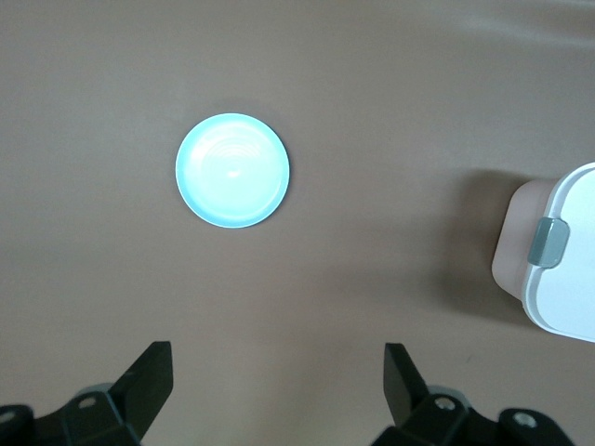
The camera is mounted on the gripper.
| estimated depth of point x=106, y=330 (inches) | 25 |
| depth to point x=425, y=366 (inches) | 26 |
| point x=426, y=190 depth estimate (inches) | 24 |
| point x=407, y=294 depth (from camera) (inches) | 25 |
| sensor-to-point x=408, y=351 distance (inches) | 25 |
| Euclidean point x=284, y=234–point x=408, y=351 (inches) | 12 |
| depth reading for point x=394, y=55 (inches) | 23 |
